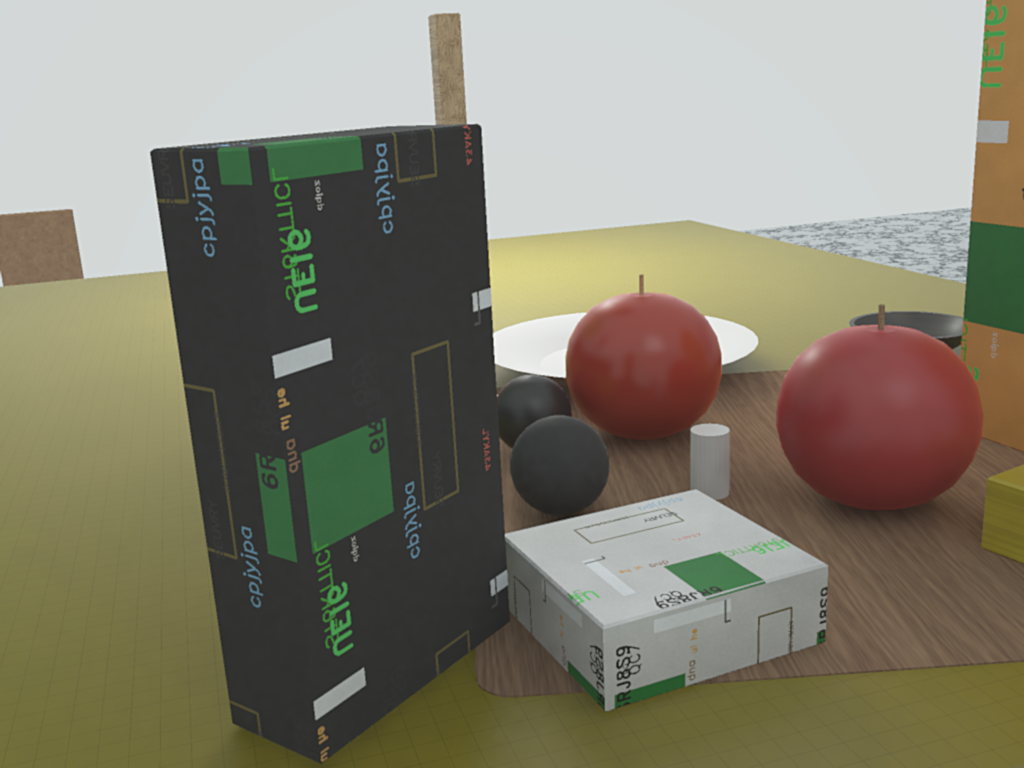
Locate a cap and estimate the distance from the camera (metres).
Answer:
(710, 460), 0.451 metres

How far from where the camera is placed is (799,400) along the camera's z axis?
0.421m

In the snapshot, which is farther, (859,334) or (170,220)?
(859,334)

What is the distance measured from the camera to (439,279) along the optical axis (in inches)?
12.09

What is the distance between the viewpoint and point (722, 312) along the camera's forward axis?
813mm

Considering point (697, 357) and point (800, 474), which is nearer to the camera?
point (800, 474)

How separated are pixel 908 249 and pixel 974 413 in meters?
4.649

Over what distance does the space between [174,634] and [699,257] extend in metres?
0.787

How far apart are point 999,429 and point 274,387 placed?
1.254 ft

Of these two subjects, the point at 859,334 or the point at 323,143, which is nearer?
the point at 323,143

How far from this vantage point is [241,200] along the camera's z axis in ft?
0.818

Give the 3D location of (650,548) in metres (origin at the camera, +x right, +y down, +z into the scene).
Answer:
(0.046, 0.055, 0.348)

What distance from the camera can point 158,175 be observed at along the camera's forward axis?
26.5 cm

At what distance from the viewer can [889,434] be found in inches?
15.67

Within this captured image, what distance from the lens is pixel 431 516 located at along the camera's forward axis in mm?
318

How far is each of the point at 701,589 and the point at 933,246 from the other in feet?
15.989

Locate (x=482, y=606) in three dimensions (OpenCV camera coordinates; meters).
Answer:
(-0.010, 0.074, 0.346)

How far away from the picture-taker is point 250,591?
0.288 meters
